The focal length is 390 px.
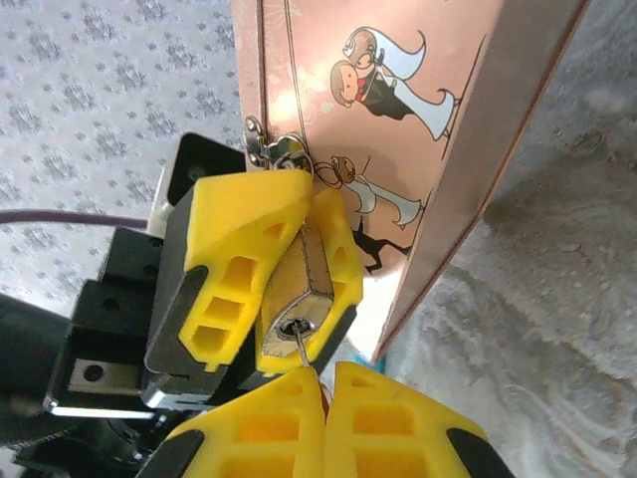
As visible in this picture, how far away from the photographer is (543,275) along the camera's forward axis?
0.236 metres

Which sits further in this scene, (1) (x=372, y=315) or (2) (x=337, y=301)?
(1) (x=372, y=315)

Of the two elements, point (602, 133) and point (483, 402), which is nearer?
point (602, 133)

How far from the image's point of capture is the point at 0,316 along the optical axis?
0.175m

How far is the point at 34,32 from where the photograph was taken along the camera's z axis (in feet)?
1.956

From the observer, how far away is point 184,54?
0.640 metres

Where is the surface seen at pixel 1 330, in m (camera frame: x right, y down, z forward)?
(-0.142, 0.040, 0.172)

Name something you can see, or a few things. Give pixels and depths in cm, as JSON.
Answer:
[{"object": "key", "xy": [301, 347], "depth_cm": 10.6}, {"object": "brass padlock", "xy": [297, 289], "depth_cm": 9.8}]

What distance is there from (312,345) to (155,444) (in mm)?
97

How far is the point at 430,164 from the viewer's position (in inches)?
4.11

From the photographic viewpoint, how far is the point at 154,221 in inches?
7.32

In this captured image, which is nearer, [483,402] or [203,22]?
[483,402]

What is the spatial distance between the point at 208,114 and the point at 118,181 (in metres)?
0.185

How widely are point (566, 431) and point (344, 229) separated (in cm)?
17.2

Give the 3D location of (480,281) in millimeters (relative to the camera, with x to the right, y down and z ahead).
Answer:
(122, 32, 294)

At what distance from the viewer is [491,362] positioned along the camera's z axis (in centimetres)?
25.9

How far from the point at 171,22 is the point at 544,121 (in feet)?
1.990

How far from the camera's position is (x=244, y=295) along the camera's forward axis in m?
0.111
